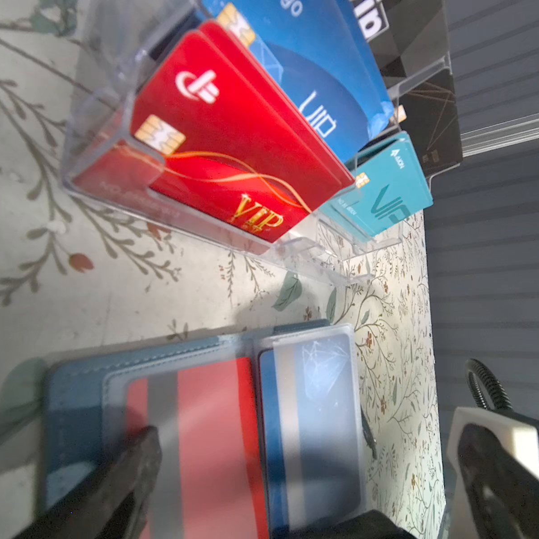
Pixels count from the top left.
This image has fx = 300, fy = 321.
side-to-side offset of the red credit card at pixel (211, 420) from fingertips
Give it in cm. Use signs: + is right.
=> -3.6
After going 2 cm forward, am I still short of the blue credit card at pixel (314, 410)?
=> yes
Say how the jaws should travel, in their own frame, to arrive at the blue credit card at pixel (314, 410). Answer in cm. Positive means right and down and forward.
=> [0.5, 3.7, 4.3]
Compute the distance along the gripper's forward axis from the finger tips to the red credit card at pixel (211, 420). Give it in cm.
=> 2.0
